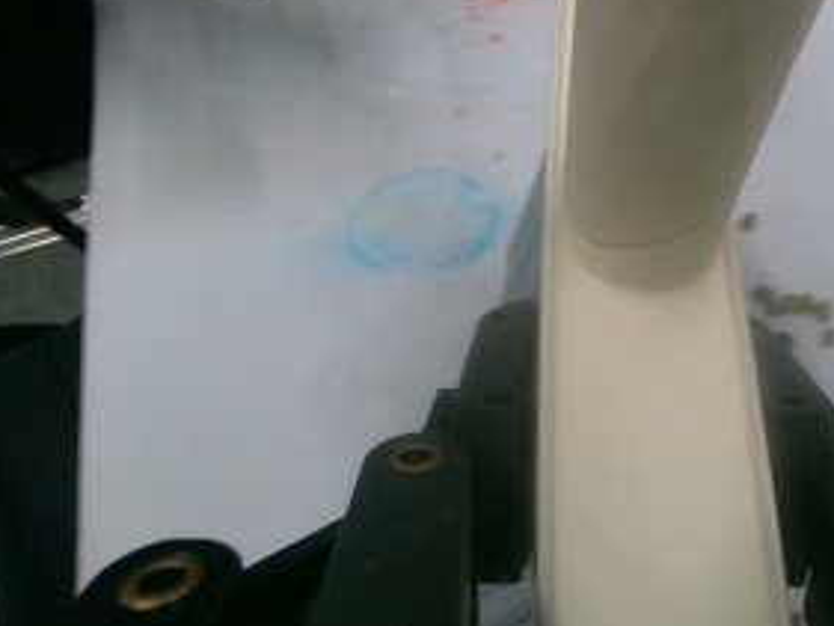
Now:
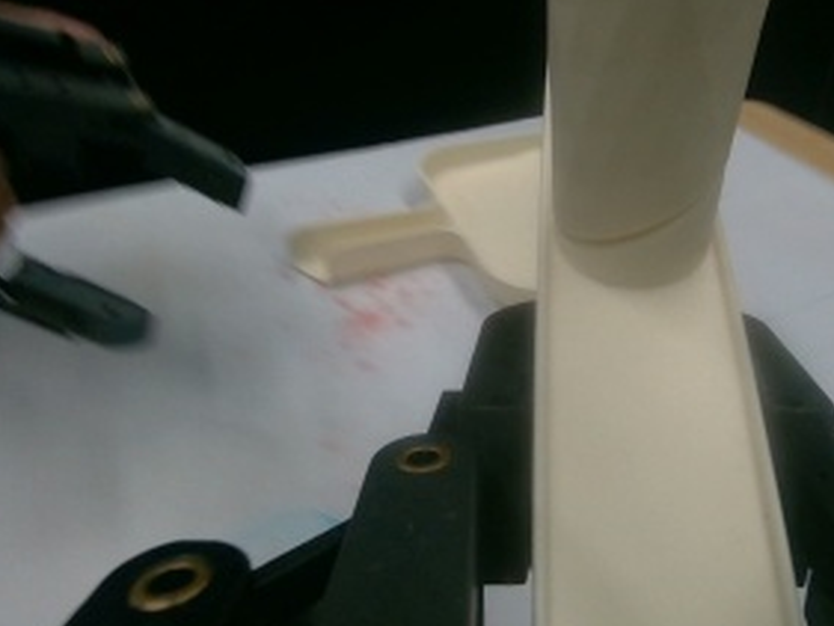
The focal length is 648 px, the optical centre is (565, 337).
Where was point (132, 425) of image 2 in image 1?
[264, 87]
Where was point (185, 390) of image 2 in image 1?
[313, 56]
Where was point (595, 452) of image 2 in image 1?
moved
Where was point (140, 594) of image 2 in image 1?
on the gripper
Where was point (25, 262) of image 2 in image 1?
out of view
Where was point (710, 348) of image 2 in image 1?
moved
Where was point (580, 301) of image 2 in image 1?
moved
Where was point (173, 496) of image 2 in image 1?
[309, 151]
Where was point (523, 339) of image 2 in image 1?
on the gripper
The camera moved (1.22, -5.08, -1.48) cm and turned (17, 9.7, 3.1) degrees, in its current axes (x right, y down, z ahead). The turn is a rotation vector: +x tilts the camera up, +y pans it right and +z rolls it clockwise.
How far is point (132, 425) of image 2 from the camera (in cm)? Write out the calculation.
Match in image 1: (264, 87)
Lens distortion: small
Corrected for the turn = (264, 87) rotated by (-17, -9.7, -3.1) degrees = (135, 297)
Shift in y = 297 - 425 = -128 px
Pixels from centre = 297 - 337 = -40 px
Depth = (focal length * move down - pixels from centre * move ahead) / shift = (648 * (-5.08) - (-40) * (-1.48)) / (-128) = (-3291.84 - 59.2) / (-128) = -3351.04 / (-128) = 26.2 cm
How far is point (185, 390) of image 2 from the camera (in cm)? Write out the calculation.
Match in image 1: (313, 56)
Lens distortion: small
Corrected for the turn = (313, 56) rotated by (-17, -9.7, -3.1) degrees = (192, 267)
Shift in y = 267 - 390 = -123 px
Pixels from centre = 267 - 337 = -70 px
Depth = (focal length * move down - pixels from centre * move ahead) / shift = (648 * (-5.08) - (-70) * (-1.48)) / (-123) = (-3291.84 - 103.6) / (-123) = -3395.44 / (-123) = 27.6 cm
